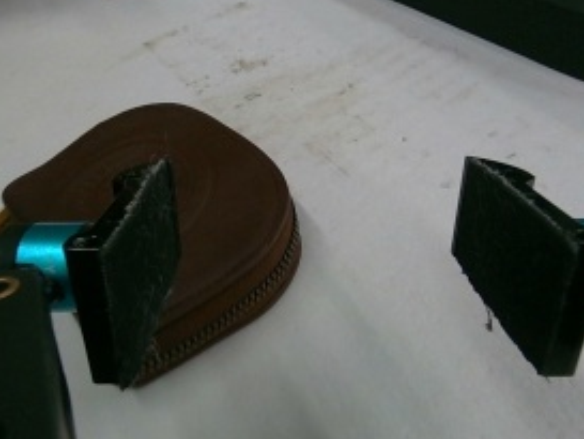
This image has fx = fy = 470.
Next, the distance between the point at (347, 204) and the point at (170, 95). Give it in centimetres.
~12.7 cm.
depth from camera for the point at (347, 146)
Give it in centimetres.
~21.0 cm.
Compute the norm of the vector from the point at (467, 73) to the point at (347, 146). Give it in centimetres.
~7.9 cm.
